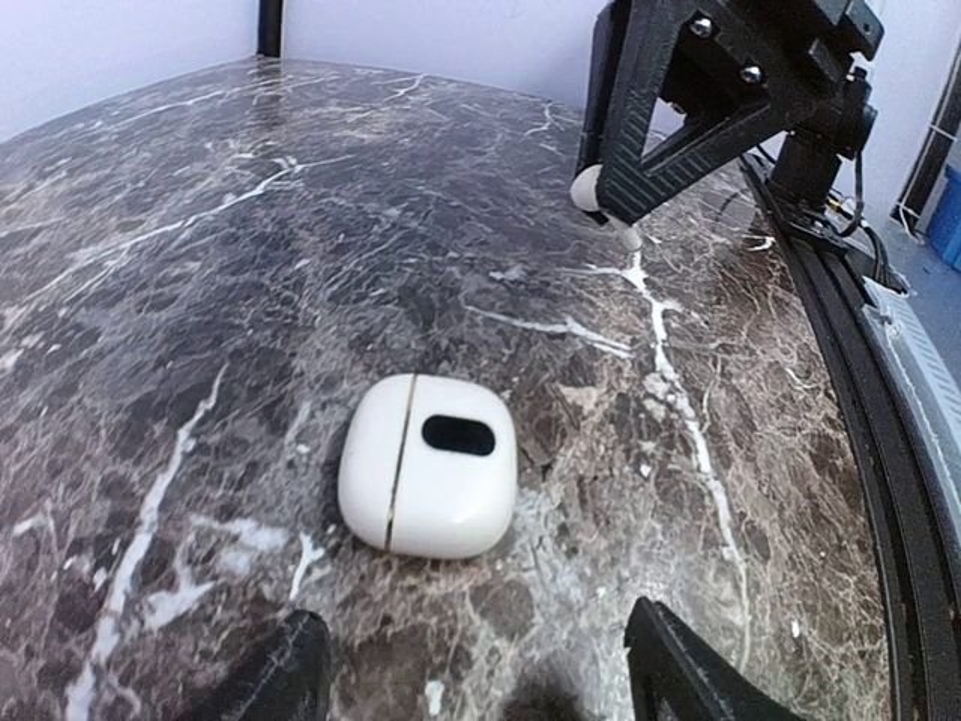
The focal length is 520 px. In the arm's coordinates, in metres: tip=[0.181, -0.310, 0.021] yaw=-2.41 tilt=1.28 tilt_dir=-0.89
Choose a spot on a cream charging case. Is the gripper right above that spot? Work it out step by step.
Cream charging case: pixel (428, 464)
Going straight down, the gripper lands at: (465, 661)
Gap right in the picture ≈ -0.013 m
Gap up in the picture ≈ 0.040 m
Picture right, in the arm's axes = (cos(yaw), sin(yaw)) = (cos(-2.41), sin(-2.41)) = (-0.744, -0.668)
Picture up, in the arm's axes = (-sin(yaw), cos(yaw)) = (0.668, -0.744)
Move = gap right × picture right + gap up × picture up = -0.013 × (-0.744, -0.668) + 0.040 × (0.668, -0.744) = (0.036, -0.021) m
Target = tip + move = (0.181, -0.310) + (0.036, -0.021) = (0.217, -0.331) m
Length of the move = √(0.036² + (-0.021)²) = 0.042 m
Lined up (within 0.02 m)? 0.042 ≥ 0.02, so no
